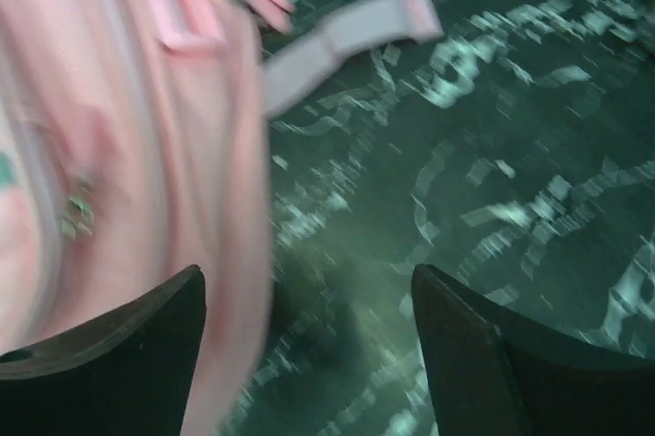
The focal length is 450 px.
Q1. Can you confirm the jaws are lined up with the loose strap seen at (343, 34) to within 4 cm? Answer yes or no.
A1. Yes.

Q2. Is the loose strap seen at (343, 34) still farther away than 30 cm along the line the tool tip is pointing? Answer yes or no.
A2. No.

